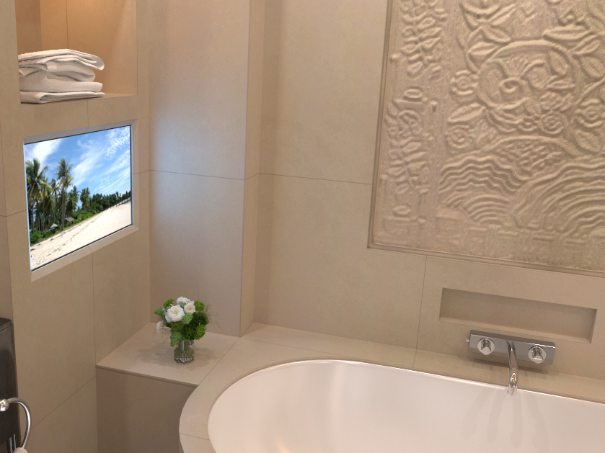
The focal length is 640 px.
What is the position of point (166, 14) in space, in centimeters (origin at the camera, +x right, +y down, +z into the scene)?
(-46, -73, 216)

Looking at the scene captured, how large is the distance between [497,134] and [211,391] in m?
1.26

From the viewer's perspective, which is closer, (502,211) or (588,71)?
(588,71)

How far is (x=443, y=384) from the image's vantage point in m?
2.21

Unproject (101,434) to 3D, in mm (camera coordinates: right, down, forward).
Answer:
(-692, 716, 2184)

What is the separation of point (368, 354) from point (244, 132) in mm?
906

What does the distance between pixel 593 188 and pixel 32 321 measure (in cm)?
178

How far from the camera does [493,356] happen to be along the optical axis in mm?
2314

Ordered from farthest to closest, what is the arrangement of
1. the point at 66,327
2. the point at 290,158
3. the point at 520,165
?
the point at 290,158
the point at 520,165
the point at 66,327

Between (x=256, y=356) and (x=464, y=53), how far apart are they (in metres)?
1.25

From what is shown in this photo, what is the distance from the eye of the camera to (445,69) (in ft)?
7.05

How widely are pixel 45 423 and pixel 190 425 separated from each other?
45 centimetres

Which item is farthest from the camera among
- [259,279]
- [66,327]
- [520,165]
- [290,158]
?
[259,279]

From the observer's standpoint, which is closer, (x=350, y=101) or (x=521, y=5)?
(x=521, y=5)

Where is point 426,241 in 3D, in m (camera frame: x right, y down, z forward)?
(0.44, 0.05, 2.30)

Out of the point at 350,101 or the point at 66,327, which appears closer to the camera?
the point at 66,327

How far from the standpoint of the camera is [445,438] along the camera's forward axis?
218 centimetres

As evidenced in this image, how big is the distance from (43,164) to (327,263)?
107 cm

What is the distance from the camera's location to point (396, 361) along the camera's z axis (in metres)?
2.27

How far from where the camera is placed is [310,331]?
2.48 m

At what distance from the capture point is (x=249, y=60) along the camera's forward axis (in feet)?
7.01

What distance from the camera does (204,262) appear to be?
7.72 feet

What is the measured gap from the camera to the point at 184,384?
2.05 m
